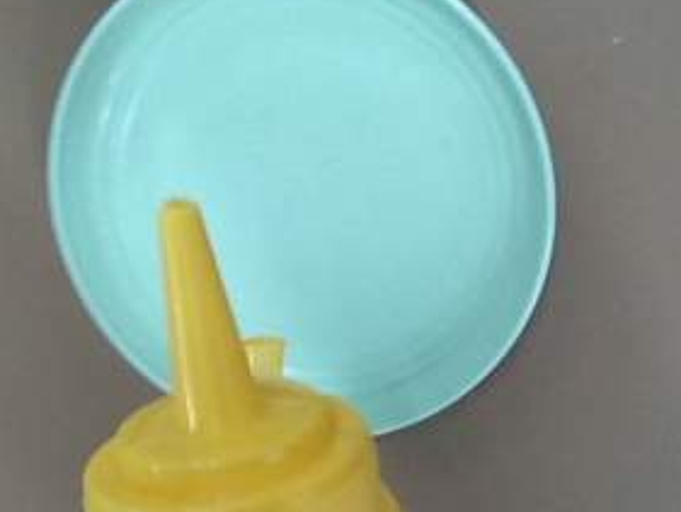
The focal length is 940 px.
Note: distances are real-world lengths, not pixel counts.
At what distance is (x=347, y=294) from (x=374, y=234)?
1.13 inches

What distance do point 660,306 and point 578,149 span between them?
73 mm

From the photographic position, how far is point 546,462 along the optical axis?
40.5 cm

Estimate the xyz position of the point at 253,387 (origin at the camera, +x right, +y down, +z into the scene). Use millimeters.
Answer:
(-11, 17, 121)

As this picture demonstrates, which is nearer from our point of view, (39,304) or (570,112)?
(570,112)

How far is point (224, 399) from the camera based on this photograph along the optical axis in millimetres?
117

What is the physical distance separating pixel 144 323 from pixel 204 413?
29.2 cm

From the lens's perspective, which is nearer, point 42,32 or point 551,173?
point 551,173

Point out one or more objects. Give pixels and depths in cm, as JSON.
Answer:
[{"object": "pointed nozzle", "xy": [204, 333], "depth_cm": 11.8}]

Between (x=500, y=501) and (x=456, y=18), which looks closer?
(x=456, y=18)

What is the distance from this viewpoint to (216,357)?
0.387 ft

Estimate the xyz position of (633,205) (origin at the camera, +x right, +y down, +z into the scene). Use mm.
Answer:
(113, -19, 365)

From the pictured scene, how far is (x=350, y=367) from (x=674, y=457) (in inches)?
5.70

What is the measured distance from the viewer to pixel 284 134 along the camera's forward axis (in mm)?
377

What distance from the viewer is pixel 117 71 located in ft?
1.214

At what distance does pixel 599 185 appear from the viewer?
365mm

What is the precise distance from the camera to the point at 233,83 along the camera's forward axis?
37.3cm

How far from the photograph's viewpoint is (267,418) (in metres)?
0.119
